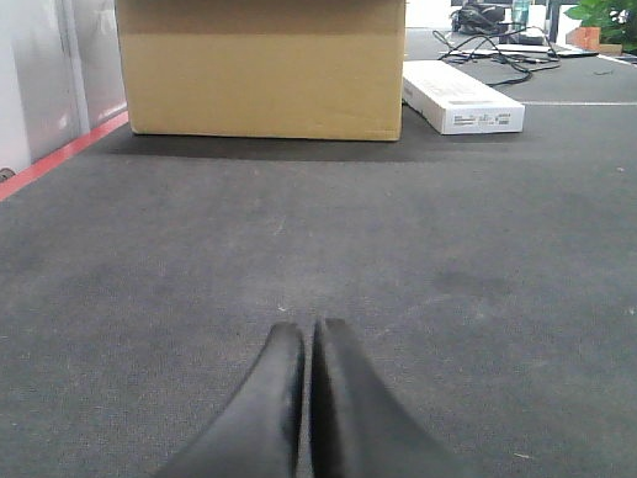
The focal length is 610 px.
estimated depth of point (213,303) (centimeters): 51.1
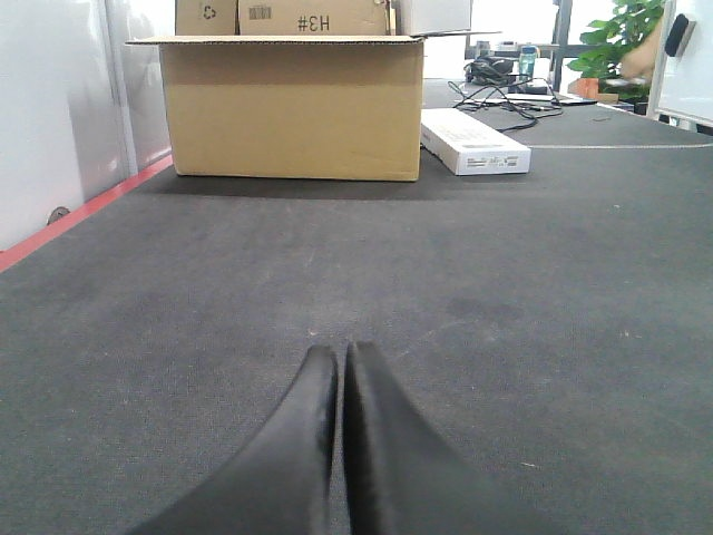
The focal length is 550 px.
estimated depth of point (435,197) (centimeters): 91.0
